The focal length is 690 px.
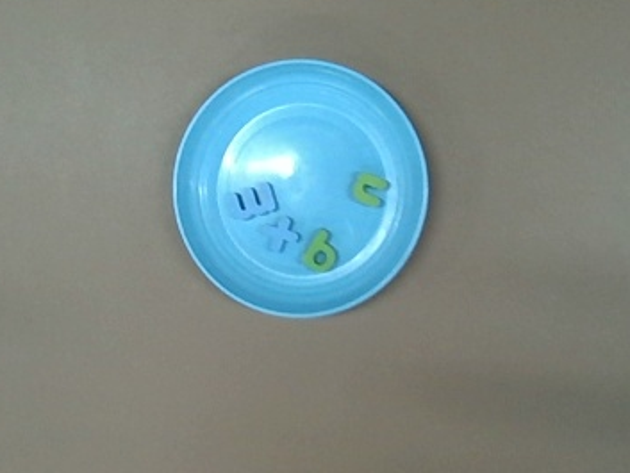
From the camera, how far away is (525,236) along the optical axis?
1.832 feet

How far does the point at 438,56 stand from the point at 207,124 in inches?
7.42

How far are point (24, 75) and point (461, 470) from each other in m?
0.49

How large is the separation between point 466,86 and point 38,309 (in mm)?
404

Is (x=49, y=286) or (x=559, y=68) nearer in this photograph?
(x=559, y=68)

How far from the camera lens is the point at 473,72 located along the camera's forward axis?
55.5 centimetres

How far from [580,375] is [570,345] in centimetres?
2.7

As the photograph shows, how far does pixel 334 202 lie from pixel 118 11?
0.23m

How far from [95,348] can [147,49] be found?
0.840 feet

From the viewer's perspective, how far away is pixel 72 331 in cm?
59.1

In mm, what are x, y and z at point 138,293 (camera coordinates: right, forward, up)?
(-151, 585, -49)

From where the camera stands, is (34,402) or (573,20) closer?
(573,20)

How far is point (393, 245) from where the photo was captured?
0.55 m

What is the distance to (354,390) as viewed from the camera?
0.57 metres

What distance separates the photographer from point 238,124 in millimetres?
562

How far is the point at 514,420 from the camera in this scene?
56.7 cm

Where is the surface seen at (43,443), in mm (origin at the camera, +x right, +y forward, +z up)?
(-243, 599, -185)

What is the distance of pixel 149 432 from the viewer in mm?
591

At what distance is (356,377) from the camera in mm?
574

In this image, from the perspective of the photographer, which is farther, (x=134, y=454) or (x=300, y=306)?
(x=134, y=454)

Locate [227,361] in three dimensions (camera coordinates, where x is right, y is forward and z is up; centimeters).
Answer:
(-7.5, 58.2, -10.7)
